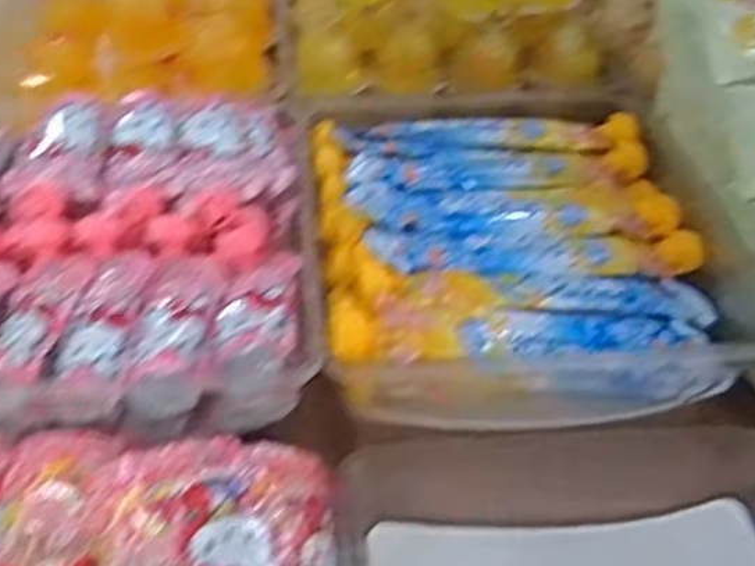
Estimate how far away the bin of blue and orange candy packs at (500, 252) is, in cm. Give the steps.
Endpoints: (329, 351), (737, 351)
Real size: about 30.9 cm
Size in pixels = 737 - 329 = 408 px
Focal length: about 950 px
Depth = focal length * real size / size in pixels = 950 * 30.9 / 408 = 71.9 cm
